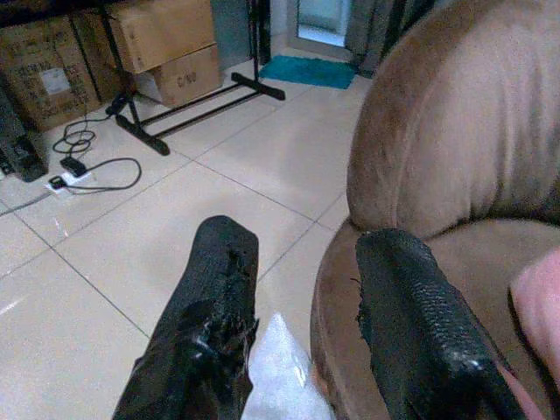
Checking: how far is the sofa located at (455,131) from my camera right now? 0.443 metres
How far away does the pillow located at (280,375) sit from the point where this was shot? 0.427 metres
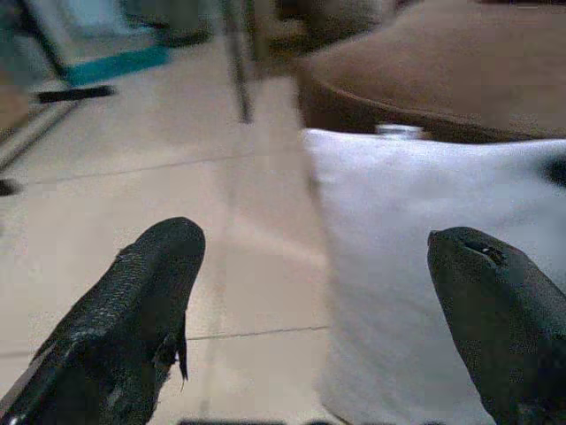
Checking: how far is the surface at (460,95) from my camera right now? 0.389 metres
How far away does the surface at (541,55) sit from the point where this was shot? 0.379 metres
